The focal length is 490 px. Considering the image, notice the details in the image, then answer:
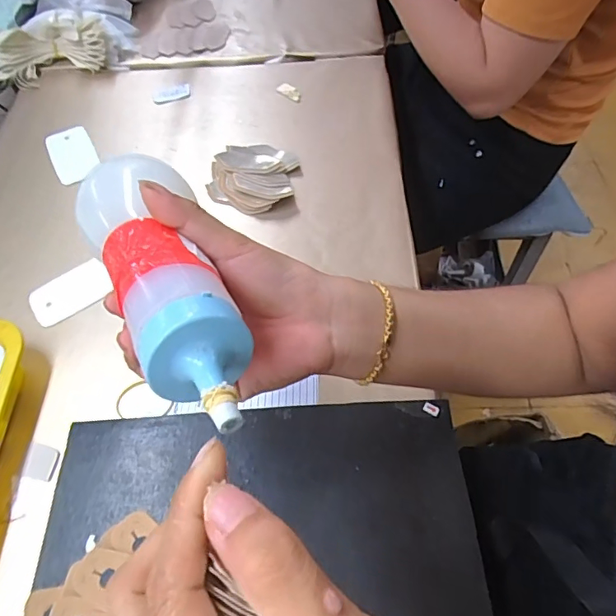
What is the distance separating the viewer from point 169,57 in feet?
2.279

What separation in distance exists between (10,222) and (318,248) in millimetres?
355

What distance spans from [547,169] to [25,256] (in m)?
0.686

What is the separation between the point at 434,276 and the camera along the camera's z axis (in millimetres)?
1126

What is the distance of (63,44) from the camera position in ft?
2.223

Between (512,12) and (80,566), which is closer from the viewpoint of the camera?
(80,566)

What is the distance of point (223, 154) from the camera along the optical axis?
561 millimetres

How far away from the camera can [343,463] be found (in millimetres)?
377

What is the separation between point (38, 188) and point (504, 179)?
61.7 centimetres

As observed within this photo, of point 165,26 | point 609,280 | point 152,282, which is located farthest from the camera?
point 165,26

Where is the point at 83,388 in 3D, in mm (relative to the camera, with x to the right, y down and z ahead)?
(-200, 71, 432)

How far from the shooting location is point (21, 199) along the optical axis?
563 millimetres

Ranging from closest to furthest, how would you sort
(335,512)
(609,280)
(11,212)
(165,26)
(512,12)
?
(609,280)
(335,512)
(512,12)
(11,212)
(165,26)

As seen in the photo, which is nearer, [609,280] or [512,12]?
[609,280]

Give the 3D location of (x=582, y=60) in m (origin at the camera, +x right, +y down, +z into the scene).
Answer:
(0.322, -0.291, 0.574)

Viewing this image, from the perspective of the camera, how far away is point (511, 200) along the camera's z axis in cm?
72.4

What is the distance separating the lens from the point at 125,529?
34.8 cm

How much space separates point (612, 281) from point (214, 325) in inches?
9.81

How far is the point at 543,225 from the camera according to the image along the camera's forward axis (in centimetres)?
76.9

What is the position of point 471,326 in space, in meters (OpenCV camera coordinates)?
(0.101, 0.011, 0.306)

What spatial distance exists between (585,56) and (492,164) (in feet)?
0.525

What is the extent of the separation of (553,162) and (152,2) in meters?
0.669

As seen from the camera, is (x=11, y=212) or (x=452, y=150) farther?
(x=452, y=150)
